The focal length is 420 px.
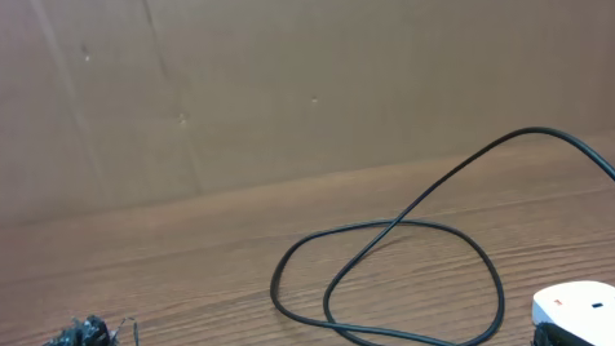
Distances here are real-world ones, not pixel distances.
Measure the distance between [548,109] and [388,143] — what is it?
9.38 inches

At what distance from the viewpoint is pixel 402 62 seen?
57.1 centimetres

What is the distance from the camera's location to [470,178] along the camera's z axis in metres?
0.527

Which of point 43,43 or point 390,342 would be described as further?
point 43,43

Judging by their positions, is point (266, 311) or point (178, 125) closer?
point (266, 311)

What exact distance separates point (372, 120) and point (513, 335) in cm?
36.7

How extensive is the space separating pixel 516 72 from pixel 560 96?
0.257 ft

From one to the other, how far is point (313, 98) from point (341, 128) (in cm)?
5.9

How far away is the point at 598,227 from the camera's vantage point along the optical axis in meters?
0.390

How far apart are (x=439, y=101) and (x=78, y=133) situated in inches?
20.34

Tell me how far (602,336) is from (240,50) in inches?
20.21

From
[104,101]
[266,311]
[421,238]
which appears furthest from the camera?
[104,101]

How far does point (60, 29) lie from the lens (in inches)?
22.14

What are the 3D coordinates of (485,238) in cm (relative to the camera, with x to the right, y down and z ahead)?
(17.9, 6.6, 41.1)

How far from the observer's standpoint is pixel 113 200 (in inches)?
25.60

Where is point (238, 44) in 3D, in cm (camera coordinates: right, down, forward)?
(-9.0, -17.0, 56.5)

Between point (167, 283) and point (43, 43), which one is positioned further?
point (43, 43)

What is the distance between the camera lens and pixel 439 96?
1.926ft

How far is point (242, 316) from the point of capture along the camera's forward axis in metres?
0.373

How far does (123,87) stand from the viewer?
23.15 inches

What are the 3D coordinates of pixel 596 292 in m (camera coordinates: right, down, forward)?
(0.132, 0.055, 0.181)

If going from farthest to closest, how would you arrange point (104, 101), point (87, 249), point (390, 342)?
point (104, 101) → point (87, 249) → point (390, 342)

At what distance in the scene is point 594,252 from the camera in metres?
0.361
